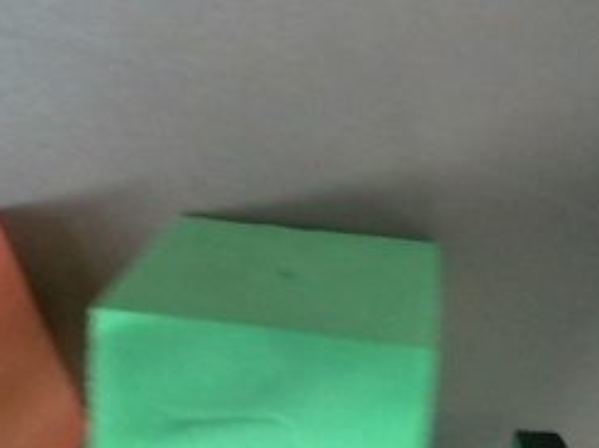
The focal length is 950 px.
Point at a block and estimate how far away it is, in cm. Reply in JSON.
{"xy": [261, 354], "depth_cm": 16.6}
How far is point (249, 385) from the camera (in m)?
0.17
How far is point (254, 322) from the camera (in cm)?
16.8
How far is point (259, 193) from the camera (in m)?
0.22
